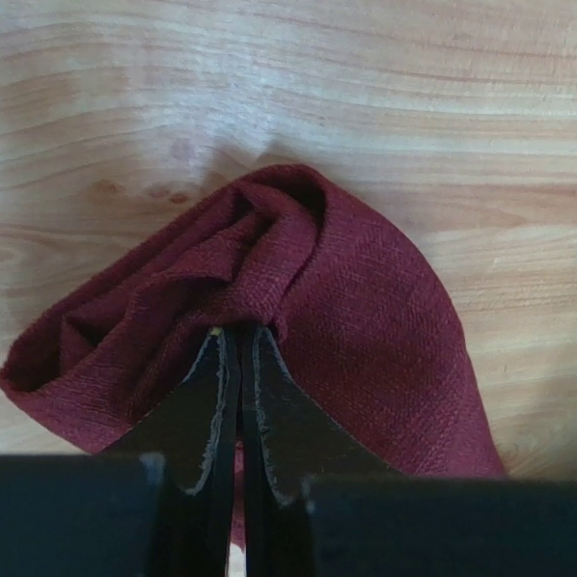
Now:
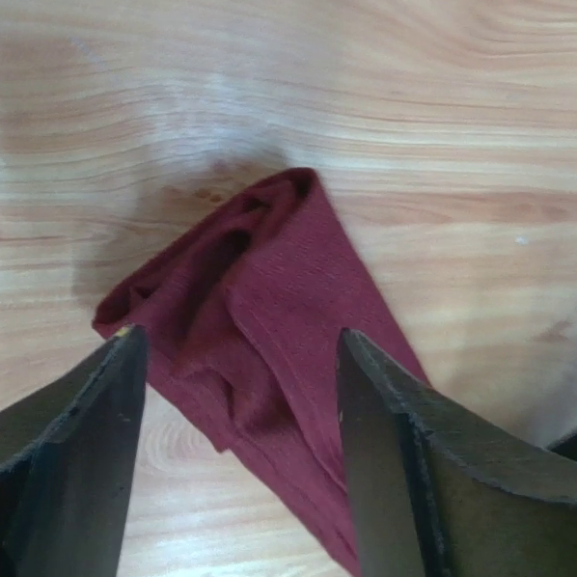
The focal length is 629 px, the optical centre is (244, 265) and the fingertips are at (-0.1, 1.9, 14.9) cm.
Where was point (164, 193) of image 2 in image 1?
[98, 191]
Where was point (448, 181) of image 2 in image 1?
[526, 169]
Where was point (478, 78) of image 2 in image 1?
out of view
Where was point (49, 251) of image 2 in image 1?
out of view
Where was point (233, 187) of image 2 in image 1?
[204, 182]
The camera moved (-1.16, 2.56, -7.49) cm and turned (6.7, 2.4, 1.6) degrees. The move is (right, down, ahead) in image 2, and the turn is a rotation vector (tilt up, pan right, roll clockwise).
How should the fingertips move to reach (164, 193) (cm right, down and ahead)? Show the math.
In image 1: (98, 191)
Lens distortion: small
Without the rotation = (98, 191) rotated by (-6.7, -2.4, -1.6) degrees = (70, 269)
Shift in x = 70 - 164 = -94 px
Pixels from centre = 70 - 244 = -174 px
Depth = (focal length * move right - pixels from centre * move ahead) / shift = (629 * (-1.16) - (-174) * (-7.49)) / (-94) = (-729.64 - 1303.26) / (-94) = -2032.9 / (-94) = 21.6 cm
Right of the camera = (x - centre x) * depth / focal length = (164 - 244) * 21.6 / 629 = -2.7 cm
Down from the camera = (y - centre y) * depth / focal length = (193 - 265) * 21.6 / 629 = -2.5 cm
From the fingertips = (right, down, depth) - fingertips = (-2.7, -2.5, 21.6) - (-0.1, 1.9, 14.9) = (-2.6, -4.4, 6.7) cm
Between the fingers? no
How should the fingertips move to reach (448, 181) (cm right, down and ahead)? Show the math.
In image 1: (526, 169)
Lens distortion: small
Without the rotation = (526, 169) rotated by (-6.7, -2.4, -1.6) degrees = (490, 237)
Shift in y = 237 - 181 = 56 px
Pixels from centre = 237 - 265 = -28 px
Depth = (focal length * move down - pixels from centre * move ahead) / shift = (629 * 2.56 - (-28) * (-7.49)) / 56 = (1610.24 - 209.72) / 56 = 1400.52 / 56 = 25.0 cm
Right of the camera = (x - centre x) * depth / focal length = (448 - 244) * 25.0 / 629 = 8.1 cm
Down from the camera = (y - centre y) * depth / focal length = (181 - 265) * 25.0 / 629 = -3.3 cm
From the fingertips = (right, down, depth) - fingertips = (8.1, -3.3, 25.0) - (-0.1, 1.9, 14.9) = (8.2, -5.2, 10.1) cm
Between the fingers? no
